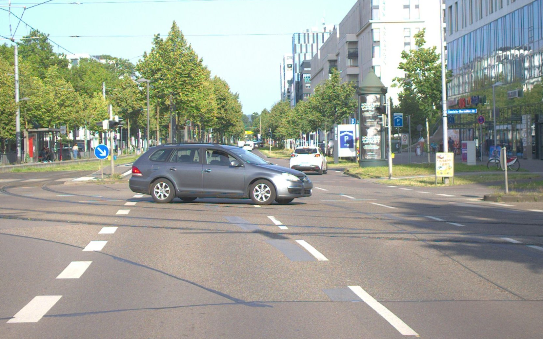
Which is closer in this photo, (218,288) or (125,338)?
(125,338)

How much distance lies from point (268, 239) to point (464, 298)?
6311 millimetres

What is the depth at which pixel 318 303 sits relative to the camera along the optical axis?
409 inches

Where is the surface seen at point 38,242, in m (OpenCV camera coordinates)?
(-3.46, 1.08, 16.66)

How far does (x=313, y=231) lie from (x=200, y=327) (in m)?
9.34

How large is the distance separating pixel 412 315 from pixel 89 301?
9.99ft

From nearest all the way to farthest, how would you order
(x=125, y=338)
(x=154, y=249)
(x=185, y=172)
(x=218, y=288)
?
1. (x=125, y=338)
2. (x=218, y=288)
3. (x=154, y=249)
4. (x=185, y=172)

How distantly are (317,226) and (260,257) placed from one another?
5.35 meters

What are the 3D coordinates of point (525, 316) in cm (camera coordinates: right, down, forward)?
(217, 124, 962)

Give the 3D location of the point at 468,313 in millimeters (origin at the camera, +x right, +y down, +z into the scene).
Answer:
(1684, 1226, 9622)

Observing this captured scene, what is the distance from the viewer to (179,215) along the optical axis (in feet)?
74.5

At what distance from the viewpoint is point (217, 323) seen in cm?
935

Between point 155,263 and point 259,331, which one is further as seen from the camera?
point 155,263

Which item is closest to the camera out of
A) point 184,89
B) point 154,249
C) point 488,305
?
point 488,305

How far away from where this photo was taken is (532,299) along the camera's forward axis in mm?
10772

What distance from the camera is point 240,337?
8.65 meters

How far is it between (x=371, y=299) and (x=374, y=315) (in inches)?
36.9

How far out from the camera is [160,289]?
37.2 feet

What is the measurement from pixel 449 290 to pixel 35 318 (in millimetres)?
4084

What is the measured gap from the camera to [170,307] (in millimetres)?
10227

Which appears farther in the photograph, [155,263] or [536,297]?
[155,263]

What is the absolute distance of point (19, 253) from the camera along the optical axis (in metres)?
14.9

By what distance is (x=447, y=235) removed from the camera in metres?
17.3
